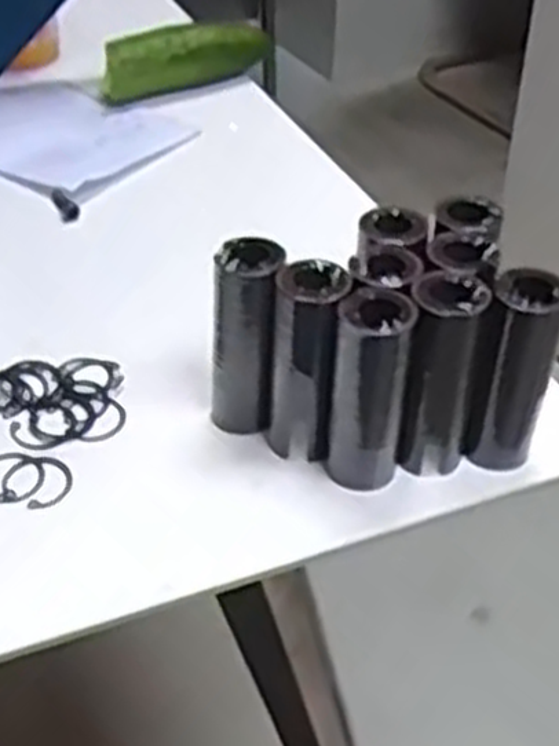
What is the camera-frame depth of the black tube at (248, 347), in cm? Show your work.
Edges: (250, 236), (246, 434)
Real span parallel to the image plane ≈ 10.3 cm
Span in the image = sqrt((250 - 246)^2 + (434 - 236)^2) = 198 px
Focal length ≈ 1080 px
Distance = focal length * real span / span in the image = 1080 * 10.3 / 198 = 56.2 cm
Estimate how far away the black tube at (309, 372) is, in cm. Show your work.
Edges: (319, 259), (287, 457)
Real span parallel to the image plane ≈ 10.2 cm
Span in the image = sqrt((319 - 287)^2 + (457 - 259)^2) = 201 px
Distance = focal length * real span / span in the image = 1080 * 10.2 / 201 = 54.8 cm
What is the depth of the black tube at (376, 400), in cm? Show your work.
Edges: (380, 287), (358, 491)
Real span parallel to the image plane ≈ 10.1 cm
Span in the image = sqrt((380 - 358)^2 + (491 - 287)^2) = 205 px
Distance = focal length * real span / span in the image = 1080 * 10.1 / 205 = 53.2 cm
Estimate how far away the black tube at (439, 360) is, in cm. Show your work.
Edges: (454, 271), (438, 474)
Real span parallel to the image plane ≈ 10.1 cm
Span in the image = sqrt((454 - 438)^2 + (474 - 271)^2) = 204 px
Distance = focal length * real span / span in the image = 1080 * 10.1 / 204 = 53.5 cm
